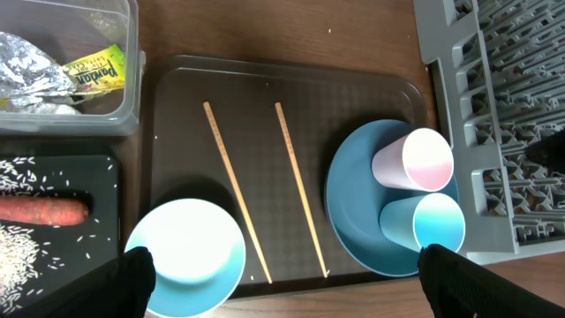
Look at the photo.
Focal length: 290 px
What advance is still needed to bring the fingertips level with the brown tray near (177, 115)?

26.9 centimeters

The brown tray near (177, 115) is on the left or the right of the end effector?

left

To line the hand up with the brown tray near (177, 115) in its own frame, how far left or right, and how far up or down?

left: 13.2 centimeters and down: 3.4 centimeters

